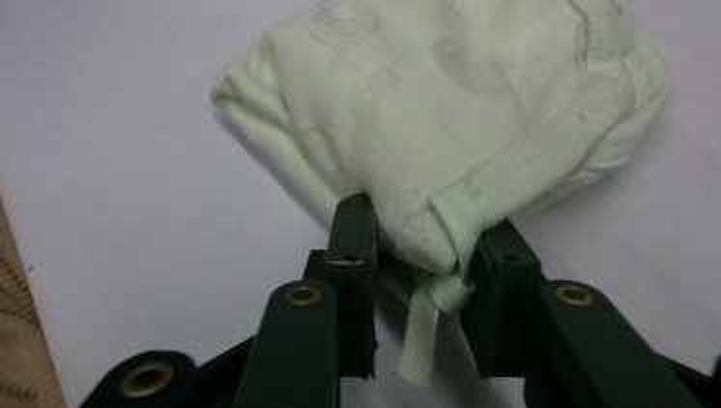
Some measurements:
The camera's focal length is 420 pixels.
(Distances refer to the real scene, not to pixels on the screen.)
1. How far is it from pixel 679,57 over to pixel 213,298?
170 mm
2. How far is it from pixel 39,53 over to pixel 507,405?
193 mm
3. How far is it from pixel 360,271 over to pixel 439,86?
46 mm
